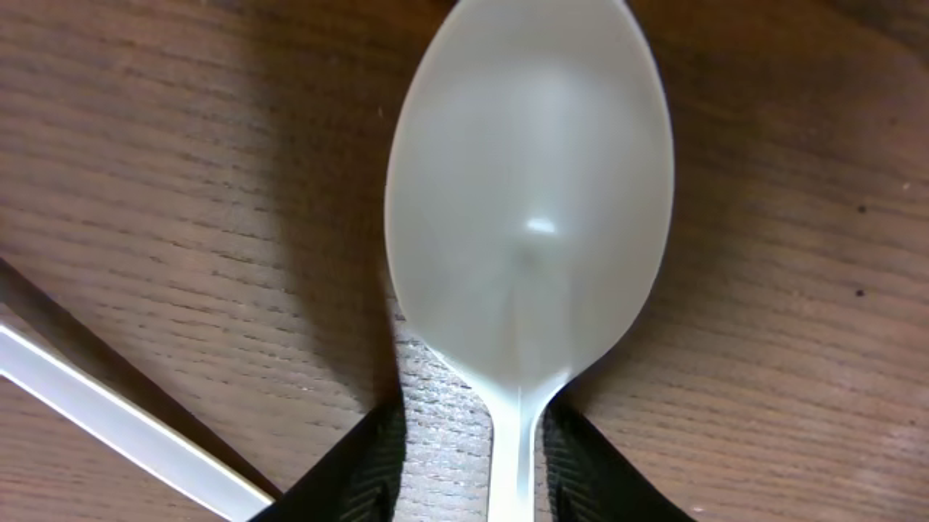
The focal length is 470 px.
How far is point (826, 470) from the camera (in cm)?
10.1
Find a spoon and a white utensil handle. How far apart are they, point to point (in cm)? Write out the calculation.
Spoon: pixel (527, 205), depth ≈ 6.6 cm
White utensil handle: pixel (60, 384), depth ≈ 8.6 cm
Gap across the image ≈ 8.9 cm
Depth gap = 8.6 - 6.6 = 2.0 cm
Distance = sqrt(gap across the image^2 + depth gap^2) = sqrt(8.9^2 + 2.0^2) = 9.1 cm
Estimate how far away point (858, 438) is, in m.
0.097
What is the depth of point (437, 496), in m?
0.105
